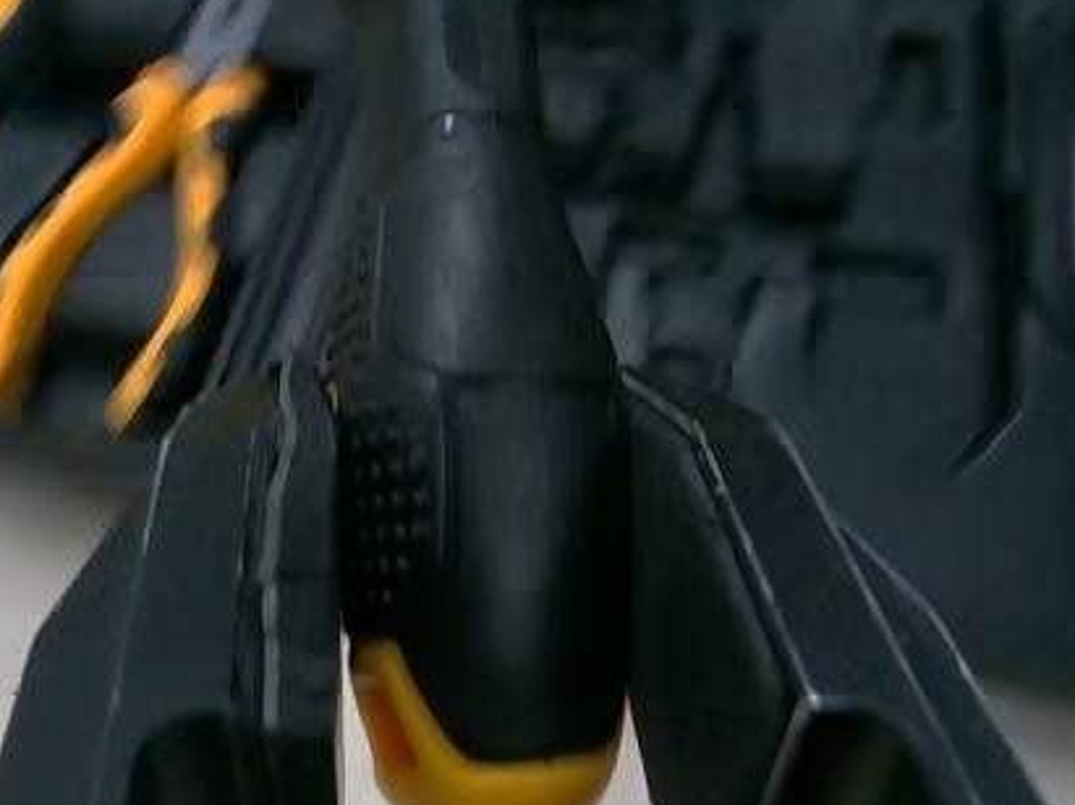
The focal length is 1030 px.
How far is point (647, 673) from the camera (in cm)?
7.6
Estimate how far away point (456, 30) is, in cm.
9.4
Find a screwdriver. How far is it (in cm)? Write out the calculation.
Pixel: (469, 354)
Opposite edges: (325, 356), (604, 336)
Apparent span = sqrt((604 - 325)**2 + (356 - 336)**2) = 280 px
True span ~ 2.4 cm
Depth = focal length * true span / apparent span = 1030 * 2.4 / 280 = 8.8 cm
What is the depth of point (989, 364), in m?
0.189
